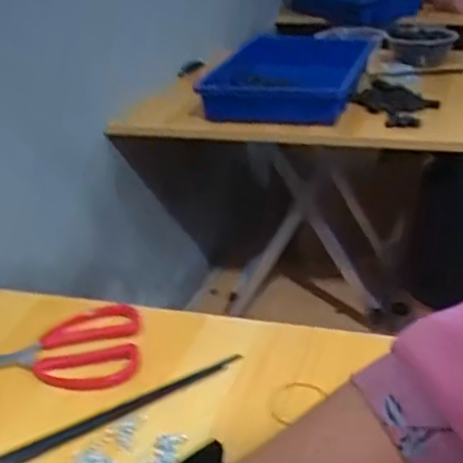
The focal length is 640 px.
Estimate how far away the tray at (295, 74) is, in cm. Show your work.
Opposite edges: (201, 77), (358, 83)
Actual span ~ 28.5 cm
Span in the image = sqrt((358 - 201)**2 + (83 - 77)**2) = 157 px
Depth = focal length * actual span / span in the image = 640 * 28.5 / 157 = 116.2 cm
